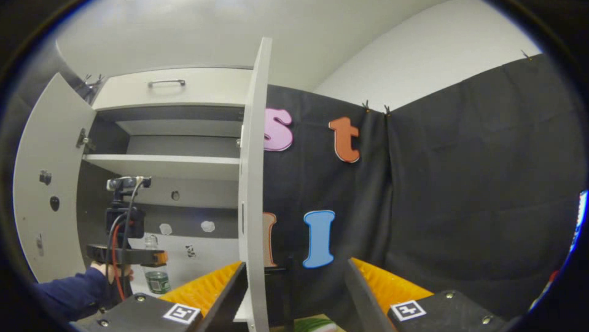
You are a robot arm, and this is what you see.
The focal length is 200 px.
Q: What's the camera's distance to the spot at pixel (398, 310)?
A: roughly 5.7 centimeters
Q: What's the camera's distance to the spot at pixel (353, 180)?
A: roughly 95.6 centimeters
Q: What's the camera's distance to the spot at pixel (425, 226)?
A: roughly 72.7 centimeters
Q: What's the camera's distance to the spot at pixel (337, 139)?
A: roughly 96.5 centimeters
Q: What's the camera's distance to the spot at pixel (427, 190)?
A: roughly 77.4 centimeters
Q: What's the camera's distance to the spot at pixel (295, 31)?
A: roughly 134.0 centimeters
